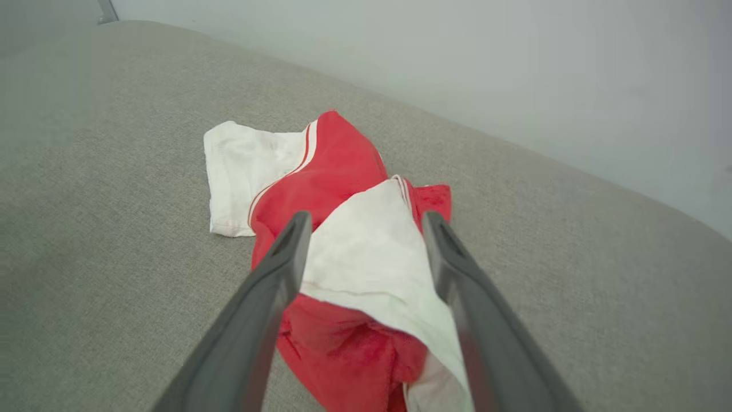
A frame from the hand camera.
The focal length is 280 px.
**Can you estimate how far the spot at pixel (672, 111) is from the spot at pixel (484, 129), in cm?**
Somewhere around 27 cm.

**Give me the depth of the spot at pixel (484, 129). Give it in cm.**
It's roughly 53 cm from the lens.

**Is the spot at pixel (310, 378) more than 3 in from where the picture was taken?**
yes

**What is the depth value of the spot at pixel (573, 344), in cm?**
Somewhere near 21 cm.

